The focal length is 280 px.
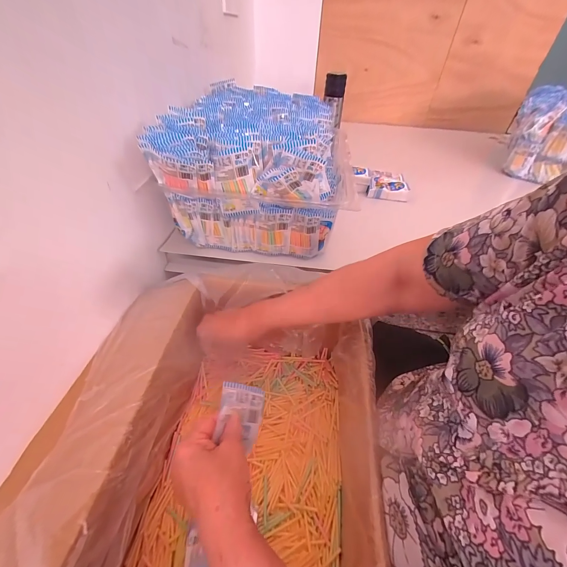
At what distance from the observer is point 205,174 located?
409 mm

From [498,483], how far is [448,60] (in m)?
1.56

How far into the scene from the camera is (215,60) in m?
1.01

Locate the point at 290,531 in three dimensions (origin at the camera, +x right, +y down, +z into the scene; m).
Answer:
(0.009, 0.321, 0.360)

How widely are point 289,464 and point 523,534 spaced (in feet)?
1.06

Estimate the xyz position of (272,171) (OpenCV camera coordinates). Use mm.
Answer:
(-16, -160, 398)

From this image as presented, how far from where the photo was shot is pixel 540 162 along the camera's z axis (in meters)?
0.82

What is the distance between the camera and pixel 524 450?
0.564ft

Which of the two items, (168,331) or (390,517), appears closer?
(390,517)

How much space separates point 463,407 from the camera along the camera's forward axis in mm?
215

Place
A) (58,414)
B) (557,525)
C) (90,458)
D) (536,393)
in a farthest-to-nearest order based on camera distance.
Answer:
1. (58,414)
2. (90,458)
3. (536,393)
4. (557,525)

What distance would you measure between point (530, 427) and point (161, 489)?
0.44 metres

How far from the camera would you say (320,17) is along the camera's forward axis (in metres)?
1.11

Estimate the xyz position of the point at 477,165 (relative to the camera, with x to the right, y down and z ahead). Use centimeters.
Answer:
(86.2, -52.6, 123.7)

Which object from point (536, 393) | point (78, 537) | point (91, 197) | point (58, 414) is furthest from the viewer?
point (91, 197)

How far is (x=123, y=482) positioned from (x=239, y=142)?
1.406 feet

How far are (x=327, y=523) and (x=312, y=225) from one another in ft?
1.38

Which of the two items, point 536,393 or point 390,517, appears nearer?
point 536,393

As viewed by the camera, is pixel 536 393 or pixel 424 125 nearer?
pixel 536 393

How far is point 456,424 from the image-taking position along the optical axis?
227 millimetres

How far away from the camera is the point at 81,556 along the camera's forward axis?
8.66 inches

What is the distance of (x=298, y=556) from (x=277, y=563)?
0.19m

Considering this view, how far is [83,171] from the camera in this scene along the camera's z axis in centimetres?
41.0
